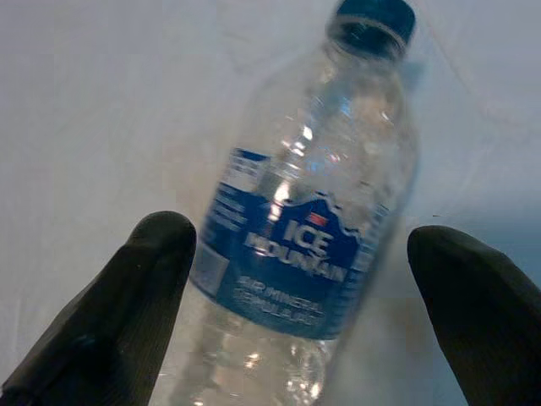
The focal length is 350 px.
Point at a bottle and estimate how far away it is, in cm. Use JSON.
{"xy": [313, 186], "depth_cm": 10.4}
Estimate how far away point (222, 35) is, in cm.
20.1
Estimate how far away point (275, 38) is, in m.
0.18
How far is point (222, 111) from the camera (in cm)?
18.9
